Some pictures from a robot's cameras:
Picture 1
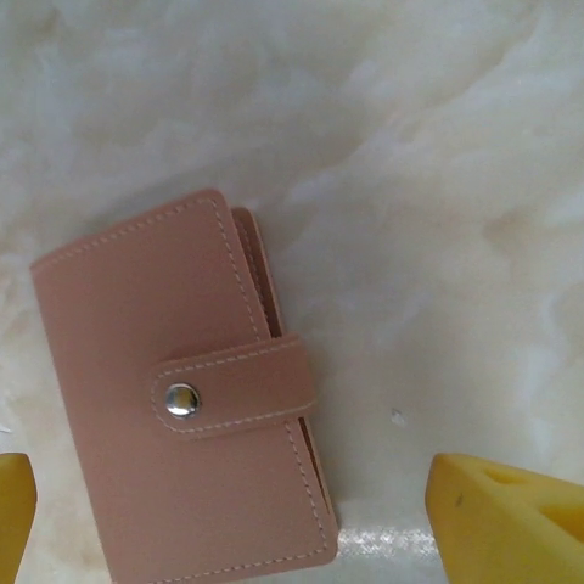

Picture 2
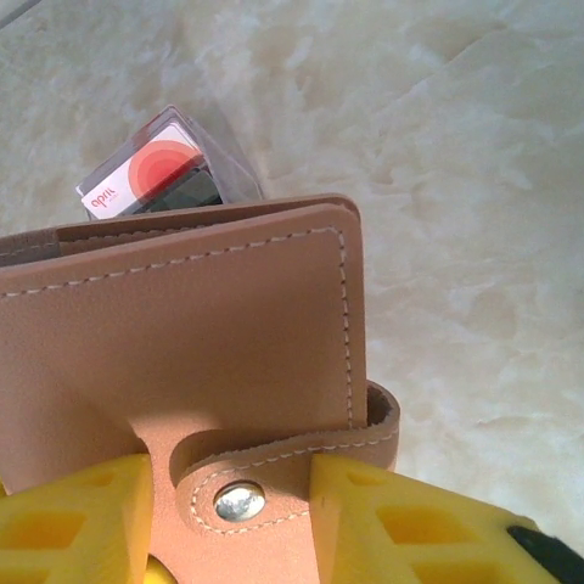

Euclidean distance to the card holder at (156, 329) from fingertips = 0.04 metres
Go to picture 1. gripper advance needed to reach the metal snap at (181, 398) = 0.03 metres
